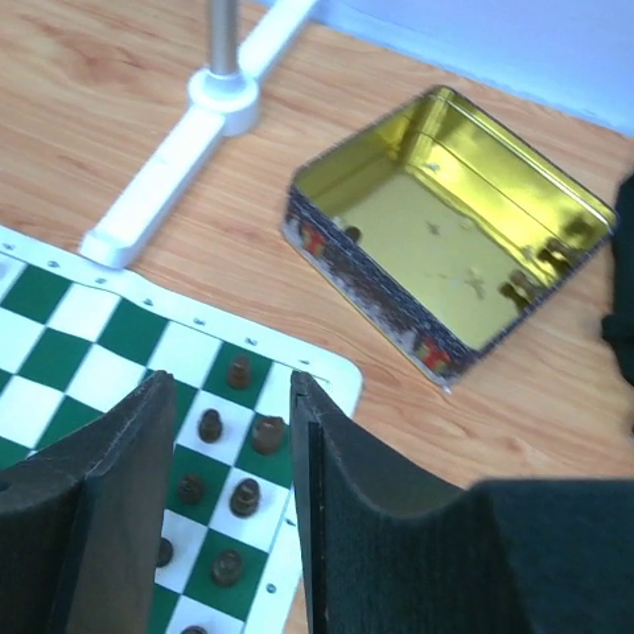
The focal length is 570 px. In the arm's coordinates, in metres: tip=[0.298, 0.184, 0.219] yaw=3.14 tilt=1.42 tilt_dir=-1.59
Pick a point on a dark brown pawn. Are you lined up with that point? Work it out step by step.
Dark brown pawn: pixel (245, 495)
Spot straight below the gripper: (210, 535)
Offset right in the picture: about 0.018 m
Offset up in the picture: about 0.018 m
Picture right, in the arm's axes = (cos(yaw), sin(yaw)) = (cos(3.14), sin(3.14)) = (-1.000, 0.002)
Picture up, in the arm's axes = (-sin(yaw), cos(yaw)) = (-0.002, -1.000)
Move = offset right * picture right + offset up * picture up = 0.018 * (-1.000, 0.002) + 0.018 * (-0.002, -1.000) = (-0.018, -0.018) m
Goal = tip + move = (0.298, 0.184) + (-0.018, -0.018) = (0.280, 0.166) m
Length of the move = sqrt((-0.018)^2 + (-0.018)^2) = 0.025 m
Lined up (within 0.02 m)? 0.025 >= 0.02, so no
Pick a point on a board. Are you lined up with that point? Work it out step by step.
Board: pixel (70, 330)
Spot straight below the gripper: (210, 535)
Offset right in the picture: about -0.096 m
Offset up in the picture: about 0.123 m
Picture right, in the arm's axes = (cos(yaw), sin(yaw)) = (cos(3.14), sin(3.14)) = (-1.000, 0.002)
Picture up, in the arm's axes = (-sin(yaw), cos(yaw)) = (-0.002, -1.000)
Move = offset right * picture right + offset up * picture up = -0.096 * (-1.000, 0.002) + 0.123 * (-0.002, -1.000) = (0.096, -0.123) m
Goal = tip + move = (0.298, 0.184) + (0.096, -0.123) = (0.394, 0.061) m
Length of the move = sqrt(0.096^2 + (-0.123)^2) = 0.156 m
Lined up (within 0.02 m)? 0.156 >= 0.02, so no
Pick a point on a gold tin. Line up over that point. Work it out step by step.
Gold tin: pixel (443, 223)
Spot straight below the gripper: (210, 535)
Offset right in the picture: about 0.170 m
Offset up in the picture: about 0.227 m
Picture right, in the arm's axes = (cos(yaw), sin(yaw)) = (cos(3.14), sin(3.14)) = (-1.000, 0.002)
Picture up, in the arm's axes = (-sin(yaw), cos(yaw)) = (-0.002, -1.000)
Move = offset right * picture right + offset up * picture up = 0.170 * (-1.000, 0.002) + 0.227 * (-0.002, -1.000) = (-0.170, -0.227) m
Goal = tip + move = (0.298, 0.184) + (-0.170, -0.227) = (0.128, -0.043) m
Length of the move = sqrt((-0.170)^2 + (-0.227)^2) = 0.284 m
Lined up before moving (within 0.02 m)? 0.284 >= 0.02, so no
